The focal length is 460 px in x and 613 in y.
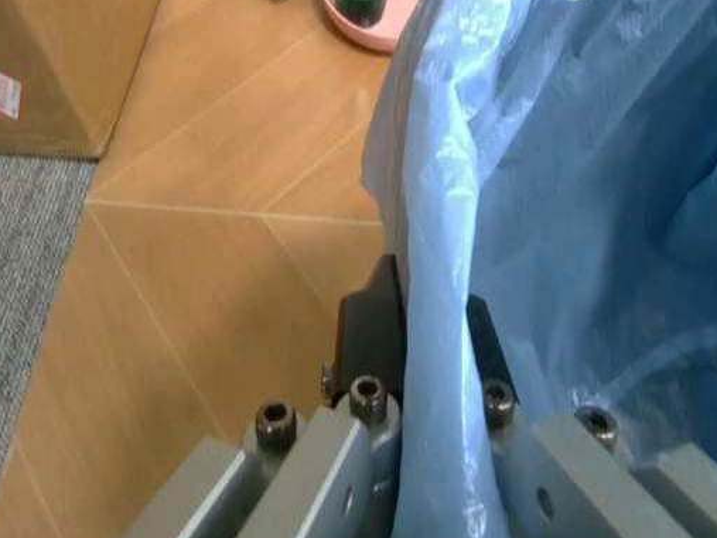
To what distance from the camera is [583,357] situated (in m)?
0.26

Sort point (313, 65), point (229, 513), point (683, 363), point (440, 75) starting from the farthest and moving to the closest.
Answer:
point (313, 65)
point (683, 363)
point (440, 75)
point (229, 513)

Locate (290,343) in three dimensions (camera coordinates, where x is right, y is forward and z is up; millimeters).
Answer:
(-67, 461, -56)

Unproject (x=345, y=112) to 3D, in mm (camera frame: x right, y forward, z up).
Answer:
(-15, 584, 148)

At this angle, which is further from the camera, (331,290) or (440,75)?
(331,290)

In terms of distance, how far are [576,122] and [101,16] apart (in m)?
0.52

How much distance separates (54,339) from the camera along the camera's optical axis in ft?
1.49

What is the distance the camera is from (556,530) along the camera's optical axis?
0.250ft

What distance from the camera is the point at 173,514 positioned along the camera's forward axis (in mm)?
72

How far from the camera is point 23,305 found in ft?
1.52

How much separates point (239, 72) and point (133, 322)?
281 millimetres

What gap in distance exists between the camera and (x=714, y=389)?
22.4 cm

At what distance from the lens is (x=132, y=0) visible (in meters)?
0.57

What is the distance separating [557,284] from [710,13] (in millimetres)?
111

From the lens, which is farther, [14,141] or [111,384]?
[14,141]

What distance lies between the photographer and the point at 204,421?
427 mm

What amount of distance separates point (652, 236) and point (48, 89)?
0.53 m
